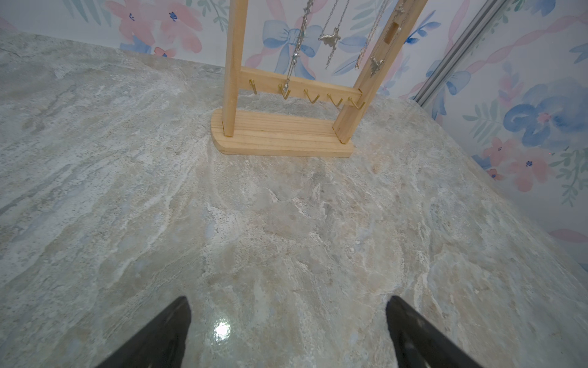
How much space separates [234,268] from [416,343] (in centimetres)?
17.2

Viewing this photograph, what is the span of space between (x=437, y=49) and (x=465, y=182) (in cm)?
38.9

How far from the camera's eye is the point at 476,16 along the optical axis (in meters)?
0.55

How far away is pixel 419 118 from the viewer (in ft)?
1.98

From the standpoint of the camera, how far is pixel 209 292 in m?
0.19

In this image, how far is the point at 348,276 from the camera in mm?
241

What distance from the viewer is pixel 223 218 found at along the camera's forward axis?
237 mm

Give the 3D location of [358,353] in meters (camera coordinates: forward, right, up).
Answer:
(0.197, 0.066, -0.149)

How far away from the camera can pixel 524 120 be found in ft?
1.64

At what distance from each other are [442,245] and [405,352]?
307 millimetres

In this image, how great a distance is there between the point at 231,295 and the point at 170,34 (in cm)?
45.3

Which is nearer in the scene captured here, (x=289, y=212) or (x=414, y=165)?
(x=289, y=212)

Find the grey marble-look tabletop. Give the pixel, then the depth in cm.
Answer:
(286, 223), 25.9 cm

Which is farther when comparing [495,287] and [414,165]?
[414,165]

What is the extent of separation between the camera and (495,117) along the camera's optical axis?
54.8 centimetres

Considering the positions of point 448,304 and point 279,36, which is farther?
point 279,36

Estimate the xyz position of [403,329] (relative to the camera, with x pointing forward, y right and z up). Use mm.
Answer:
(81, 45, -52)

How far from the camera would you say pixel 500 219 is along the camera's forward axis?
0.41m
